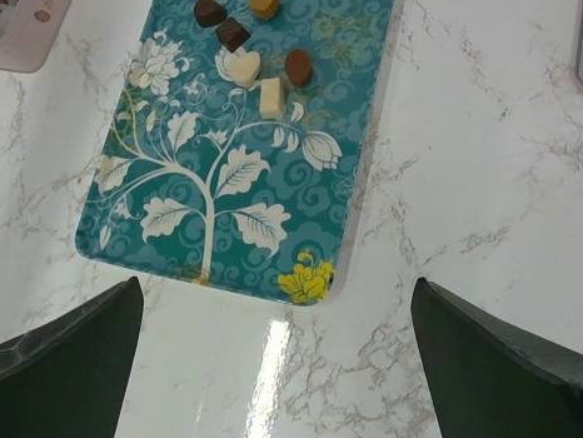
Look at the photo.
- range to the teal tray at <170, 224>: 46.3 cm.
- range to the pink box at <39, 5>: 56.3 cm.
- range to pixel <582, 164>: 37.4 cm.
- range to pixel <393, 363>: 37.4 cm.
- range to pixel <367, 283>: 39.8 cm.
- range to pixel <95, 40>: 57.1 cm.
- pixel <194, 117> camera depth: 48.9 cm.
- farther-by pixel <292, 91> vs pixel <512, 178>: 7.7 cm.
